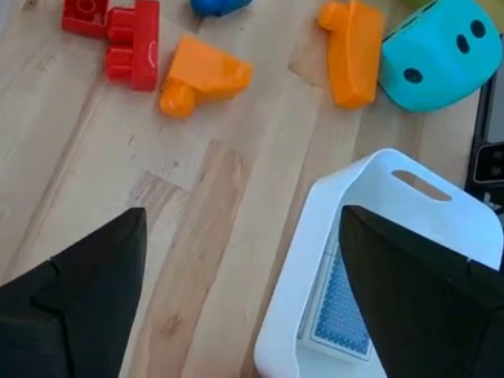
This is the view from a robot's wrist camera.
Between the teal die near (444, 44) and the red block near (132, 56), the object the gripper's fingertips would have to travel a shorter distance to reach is the red block.
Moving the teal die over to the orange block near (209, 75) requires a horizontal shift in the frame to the left.
